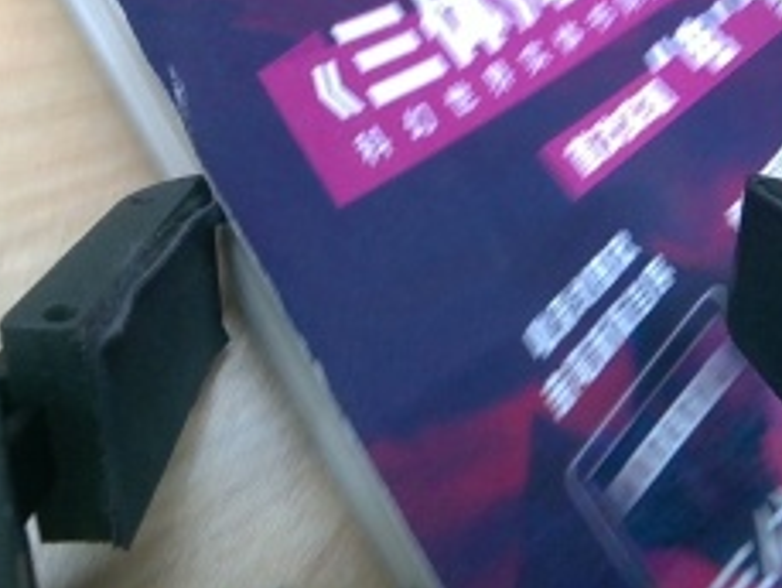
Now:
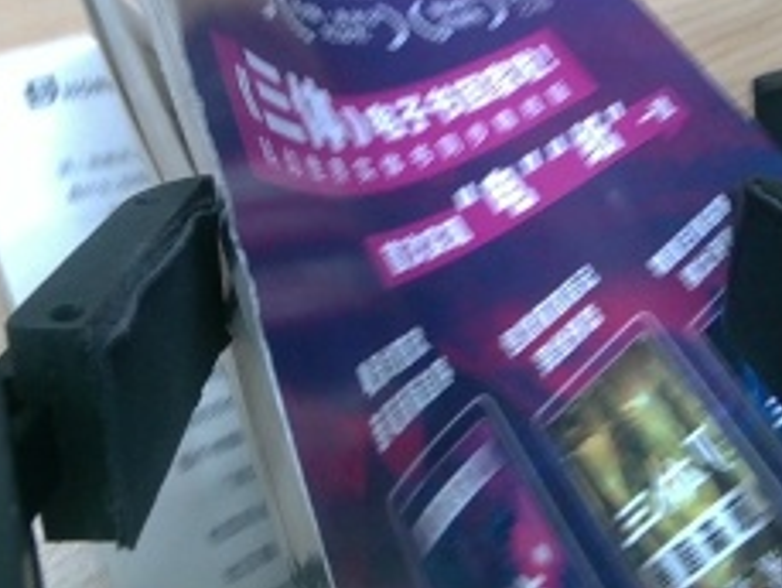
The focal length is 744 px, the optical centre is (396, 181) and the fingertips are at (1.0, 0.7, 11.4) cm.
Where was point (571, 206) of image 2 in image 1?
[774, 58]
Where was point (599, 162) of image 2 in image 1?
out of view
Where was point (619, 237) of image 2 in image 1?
out of view
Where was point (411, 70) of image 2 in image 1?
out of view
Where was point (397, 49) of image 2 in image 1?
out of view
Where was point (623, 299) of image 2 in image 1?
out of view
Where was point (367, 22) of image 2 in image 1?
out of view
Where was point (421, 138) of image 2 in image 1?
out of view
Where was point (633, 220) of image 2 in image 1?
out of view
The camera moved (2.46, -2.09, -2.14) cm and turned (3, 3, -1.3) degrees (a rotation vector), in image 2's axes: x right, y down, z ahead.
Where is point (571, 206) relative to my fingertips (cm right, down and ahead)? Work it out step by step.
Same point in image 1: (774, 58)
Lens distortion: small
Without the rotation = (774, 58) rotated by (-3, -3, 1.3) degrees = (726, 108)
Shift in x = 726 - 571 = 155 px
Pixels from centre = 726 - 396 = 330 px
Depth = (focal length * move right - pixels from centre * move ahead) / shift = (744 * 2.46 - 330 * (-2.14)) / 155 = (1830.24 - (-706.2)) / 155 = 2536.44 / 155 = 16.4 cm
Right of the camera = (x - centre x) * depth / focal length = (571 - 396) * 16.4 / 744 = 3.9 cm
Down from the camera = (y - centre y) * depth / focal length = (206 - 181) * 16.4 / 744 = 0.6 cm
Offset = (right, down, depth) - fingertips = (3.9, 0.6, 16.4) - (1.0, 0.7, 11.4) = (2.9, -0.1, 5.0) cm
Between the fingers? no
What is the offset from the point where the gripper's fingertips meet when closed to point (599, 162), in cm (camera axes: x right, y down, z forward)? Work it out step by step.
Same point in image 1: out of view, so can't triangulate
Depth: about 17.8 cm
Right of the camera = (x - centre x) * depth / focal length = (599 - 396) * 17.8 / 744 = 4.9 cm
Down from the camera = (y - centre y) * depth / focal length = (162 - 181) * 17.8 / 744 = -0.5 cm
Offset = (right, down, depth) - fingertips = (4.9, -0.5, 17.8) - (1.0, 0.7, 11.4) = (3.9, -1.2, 6.4) cm
Between the fingers? no
